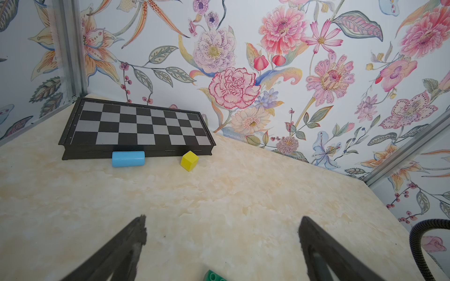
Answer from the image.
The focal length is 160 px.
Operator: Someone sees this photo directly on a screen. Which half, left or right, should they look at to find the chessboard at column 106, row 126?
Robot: left
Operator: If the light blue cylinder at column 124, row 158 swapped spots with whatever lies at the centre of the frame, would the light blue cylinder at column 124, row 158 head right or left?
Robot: right
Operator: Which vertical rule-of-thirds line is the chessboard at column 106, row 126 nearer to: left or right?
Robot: left
